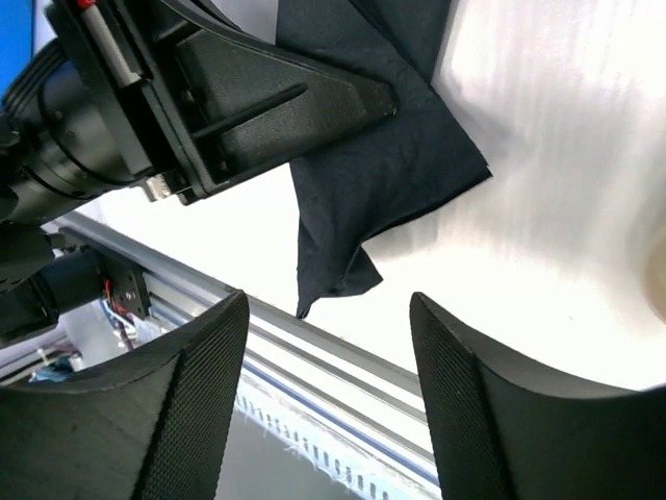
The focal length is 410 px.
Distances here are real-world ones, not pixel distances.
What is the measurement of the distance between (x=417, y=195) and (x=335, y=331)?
0.12 m

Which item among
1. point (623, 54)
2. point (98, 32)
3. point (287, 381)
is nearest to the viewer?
point (623, 54)

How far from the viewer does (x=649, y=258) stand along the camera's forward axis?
0.461 ft

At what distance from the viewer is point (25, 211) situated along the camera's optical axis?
0.20 metres

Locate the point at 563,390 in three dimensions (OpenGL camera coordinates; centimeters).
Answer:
(3.6, -2.2, -6.3)

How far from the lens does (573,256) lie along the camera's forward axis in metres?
0.16

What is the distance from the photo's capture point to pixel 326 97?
0.510 feet

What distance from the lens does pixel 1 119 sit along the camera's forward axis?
17.4 cm

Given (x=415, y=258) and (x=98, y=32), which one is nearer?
(x=98, y=32)

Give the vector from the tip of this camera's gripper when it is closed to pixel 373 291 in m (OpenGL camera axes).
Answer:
(0.024, -0.005, -0.081)

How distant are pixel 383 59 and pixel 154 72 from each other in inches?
3.47

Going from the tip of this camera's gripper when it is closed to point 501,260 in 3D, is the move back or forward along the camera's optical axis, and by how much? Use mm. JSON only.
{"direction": "forward", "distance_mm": 27}

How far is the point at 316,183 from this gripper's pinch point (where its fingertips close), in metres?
0.05

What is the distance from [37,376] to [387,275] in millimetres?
856

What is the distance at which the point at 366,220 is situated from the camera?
0.572 ft

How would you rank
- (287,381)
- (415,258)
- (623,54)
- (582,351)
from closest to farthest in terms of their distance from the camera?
(623,54) → (582,351) → (415,258) → (287,381)

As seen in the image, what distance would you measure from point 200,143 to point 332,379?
188mm

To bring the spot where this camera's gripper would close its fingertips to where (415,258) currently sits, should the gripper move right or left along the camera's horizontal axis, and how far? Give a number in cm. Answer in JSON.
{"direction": "right", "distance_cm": 4.3}

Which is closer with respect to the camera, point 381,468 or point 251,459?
point 381,468

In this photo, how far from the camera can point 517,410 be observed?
64 mm

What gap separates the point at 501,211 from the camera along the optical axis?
0.17m

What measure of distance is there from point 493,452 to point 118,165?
0.18 metres

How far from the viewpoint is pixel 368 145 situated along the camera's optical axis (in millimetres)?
167

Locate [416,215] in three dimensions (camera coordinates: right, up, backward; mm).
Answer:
(36, 15, -178)

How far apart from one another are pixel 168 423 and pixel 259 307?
0.759ft

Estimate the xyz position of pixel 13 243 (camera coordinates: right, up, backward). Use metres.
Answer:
(-0.171, 0.003, -0.215)
